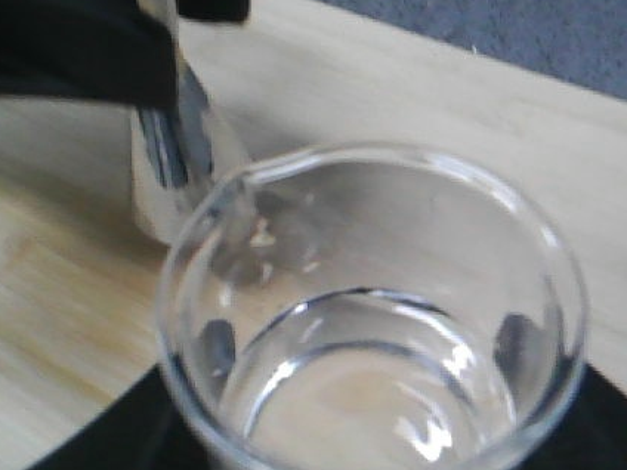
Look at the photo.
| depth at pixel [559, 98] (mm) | 274 |
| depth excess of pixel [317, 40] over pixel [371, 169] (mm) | 158 |
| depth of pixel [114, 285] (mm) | 244 |
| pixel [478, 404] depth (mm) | 129 |
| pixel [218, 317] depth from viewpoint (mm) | 138 |
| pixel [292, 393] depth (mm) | 135 |
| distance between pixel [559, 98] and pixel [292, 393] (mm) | 190 |
